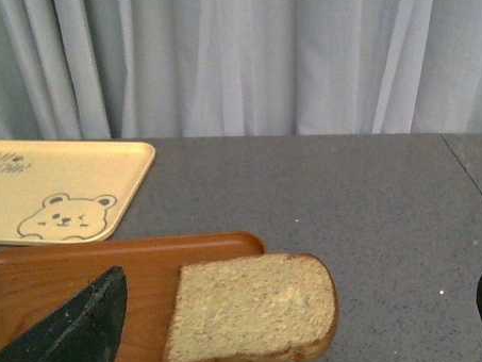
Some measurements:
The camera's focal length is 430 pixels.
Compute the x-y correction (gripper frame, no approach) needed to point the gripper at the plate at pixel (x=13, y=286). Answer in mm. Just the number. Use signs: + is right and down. -265, 231
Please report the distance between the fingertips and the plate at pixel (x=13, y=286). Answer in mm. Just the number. 424
